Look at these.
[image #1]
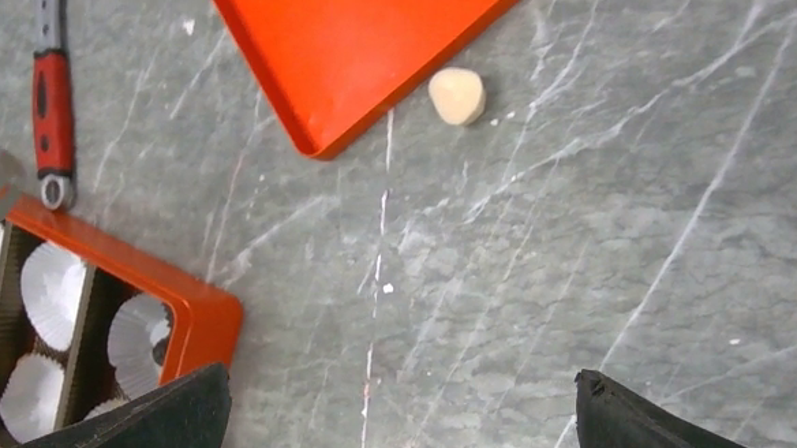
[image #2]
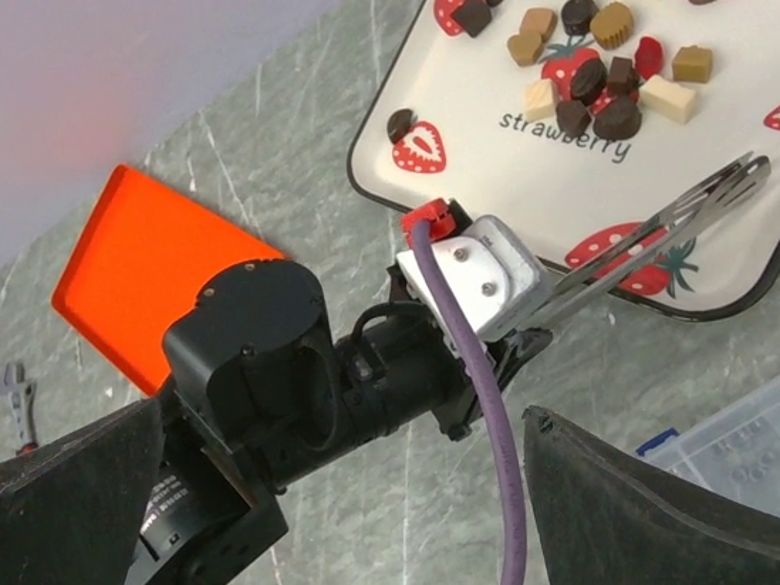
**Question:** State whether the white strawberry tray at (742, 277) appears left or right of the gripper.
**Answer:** Right

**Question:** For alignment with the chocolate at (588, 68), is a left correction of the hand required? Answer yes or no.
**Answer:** No

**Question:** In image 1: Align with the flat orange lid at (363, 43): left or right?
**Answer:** Left

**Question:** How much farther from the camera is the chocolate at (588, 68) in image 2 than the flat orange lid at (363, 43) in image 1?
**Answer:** 8.4 centimeters

